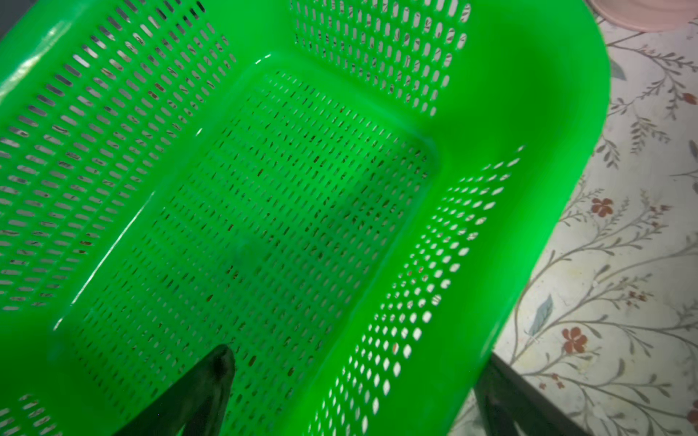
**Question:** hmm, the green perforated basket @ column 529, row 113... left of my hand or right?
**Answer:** Should be right.

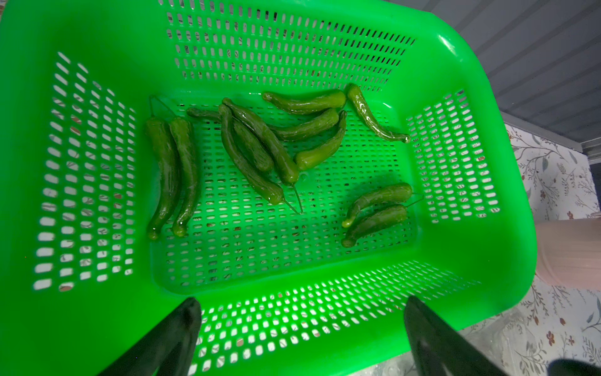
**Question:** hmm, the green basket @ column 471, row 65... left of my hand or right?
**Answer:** Should be right.

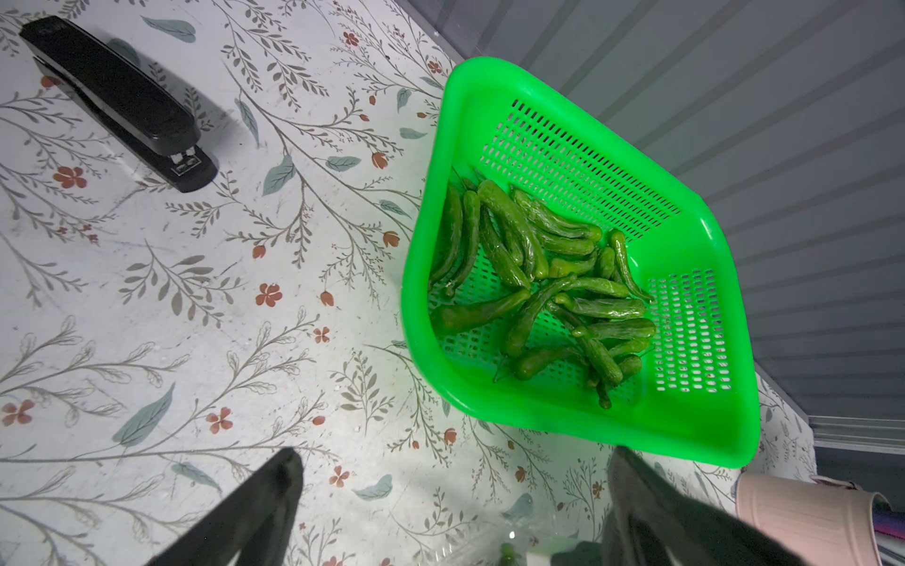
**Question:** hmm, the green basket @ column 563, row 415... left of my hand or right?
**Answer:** Should be right.

